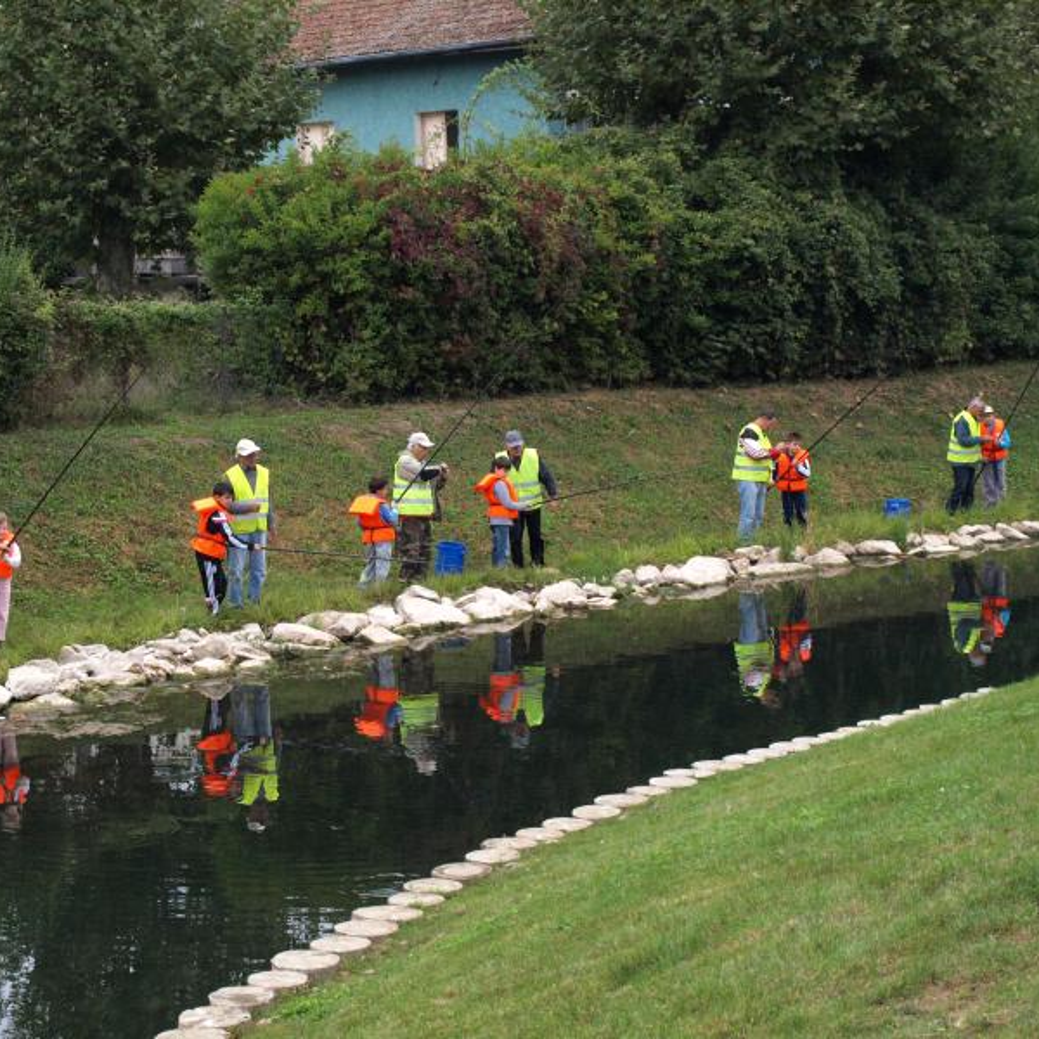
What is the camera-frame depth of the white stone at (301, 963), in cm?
1085.9
